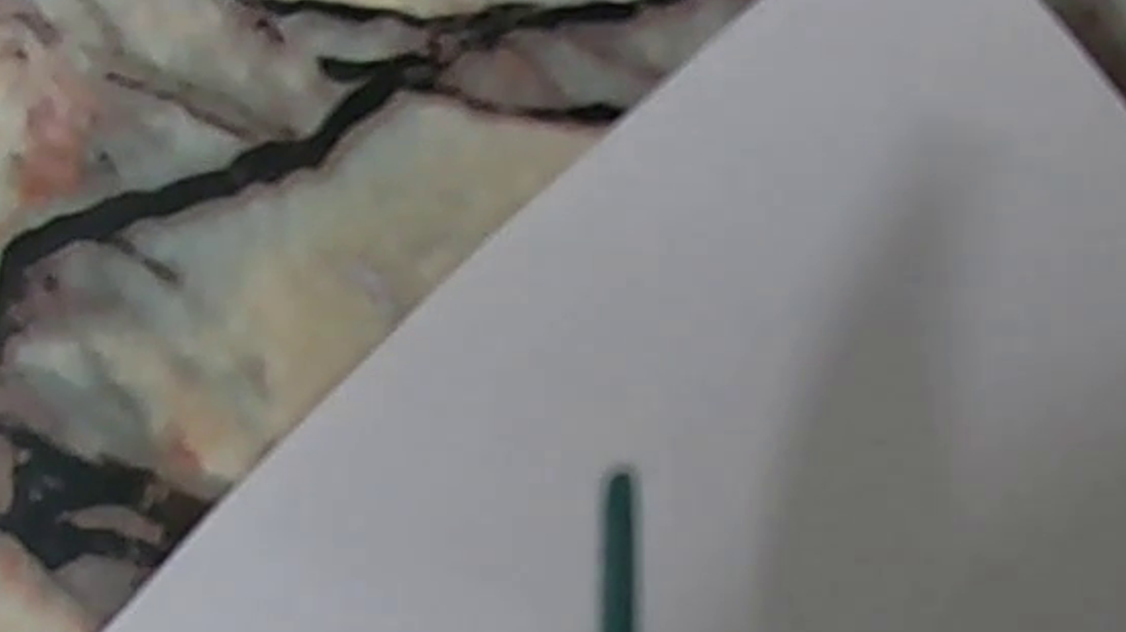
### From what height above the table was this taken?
3.8 inches

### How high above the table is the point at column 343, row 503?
0.0 inches

